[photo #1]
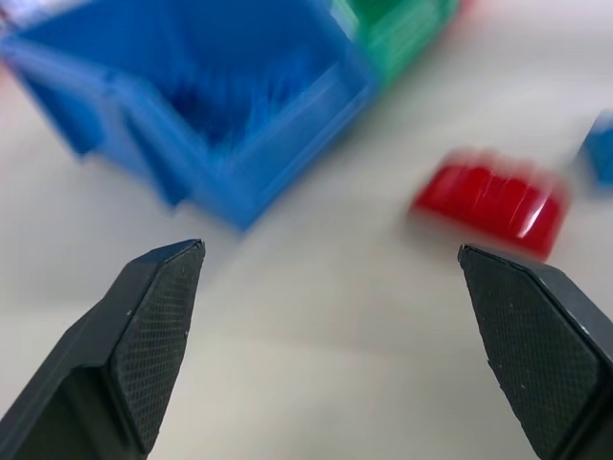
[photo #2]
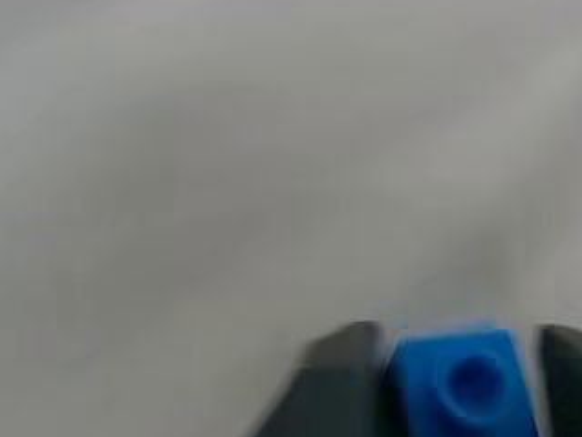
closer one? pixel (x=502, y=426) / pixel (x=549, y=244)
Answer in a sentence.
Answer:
Pixel (x=502, y=426) sits closer.
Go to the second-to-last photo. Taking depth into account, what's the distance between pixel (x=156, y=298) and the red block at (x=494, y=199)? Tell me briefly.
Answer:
About 14.3 cm.
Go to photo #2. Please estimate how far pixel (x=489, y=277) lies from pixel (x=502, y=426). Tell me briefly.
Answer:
approx 3.1 cm
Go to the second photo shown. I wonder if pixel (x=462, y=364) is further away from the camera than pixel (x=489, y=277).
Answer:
No.
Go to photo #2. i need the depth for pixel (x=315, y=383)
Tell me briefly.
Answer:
7.5 cm or so.
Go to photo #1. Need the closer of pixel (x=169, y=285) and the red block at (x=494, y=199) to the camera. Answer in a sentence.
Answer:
Pixel (x=169, y=285) is closer.
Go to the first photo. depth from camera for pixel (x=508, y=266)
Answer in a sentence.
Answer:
I'd say 7.9 cm.
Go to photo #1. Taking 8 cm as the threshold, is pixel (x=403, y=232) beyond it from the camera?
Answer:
Yes.
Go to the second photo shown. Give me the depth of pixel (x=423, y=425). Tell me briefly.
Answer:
Depth: 8.8 cm.
